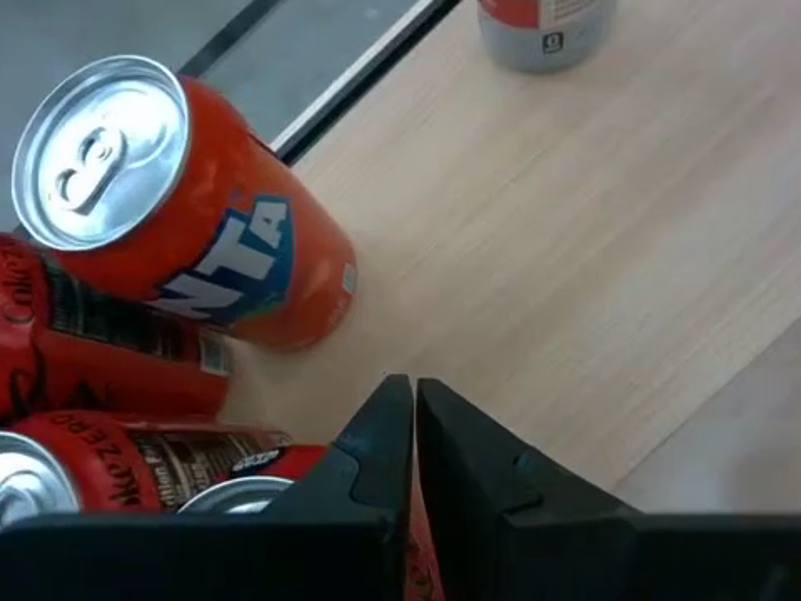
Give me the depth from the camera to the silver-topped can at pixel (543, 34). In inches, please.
8.3 inches
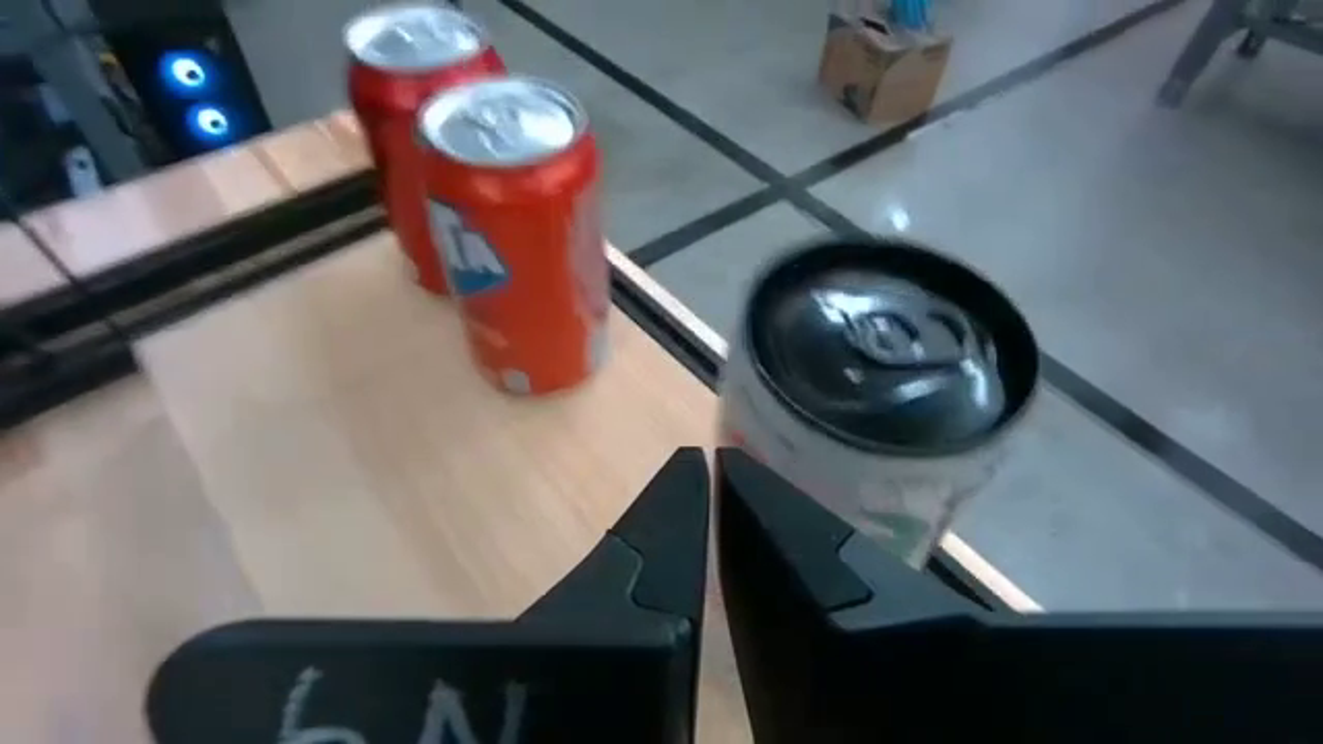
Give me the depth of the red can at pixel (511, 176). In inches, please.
8.6 inches
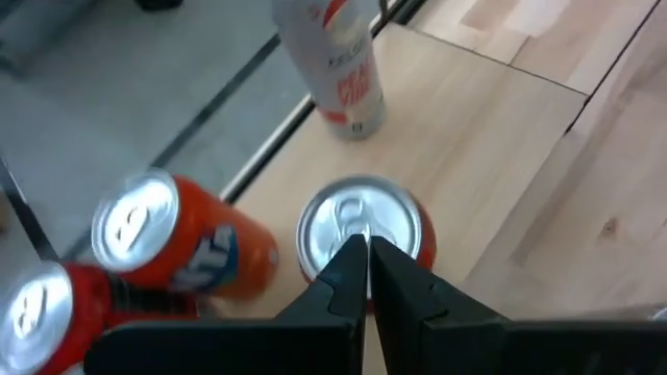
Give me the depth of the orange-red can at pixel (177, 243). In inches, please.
6.8 inches
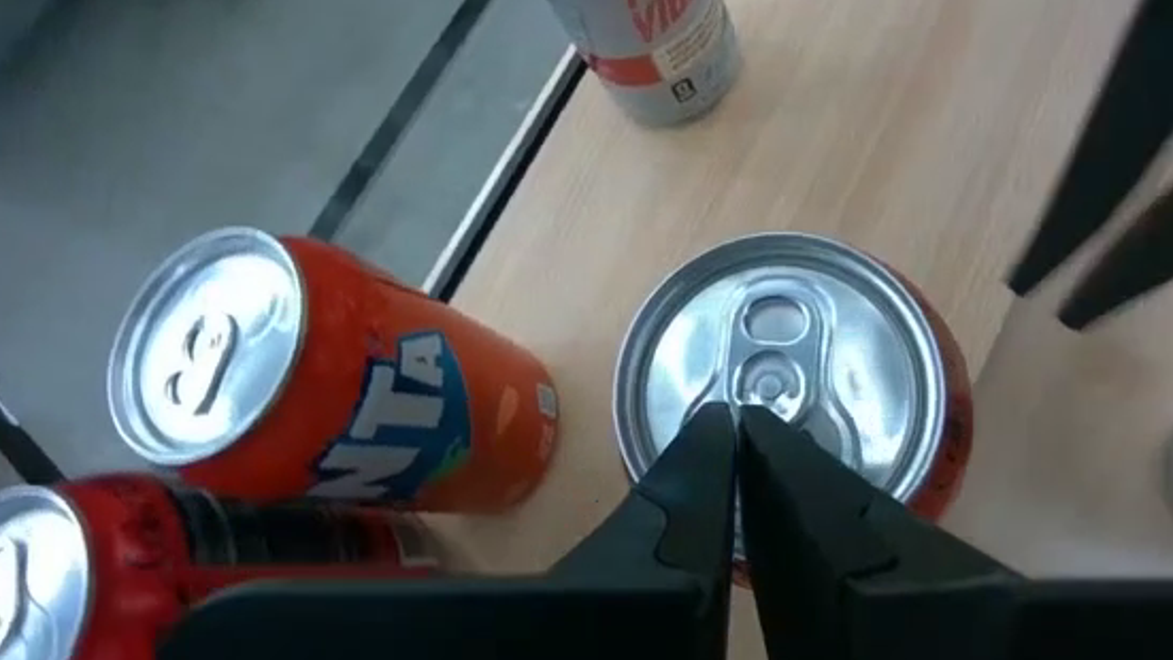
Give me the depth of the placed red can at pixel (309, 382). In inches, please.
5.8 inches
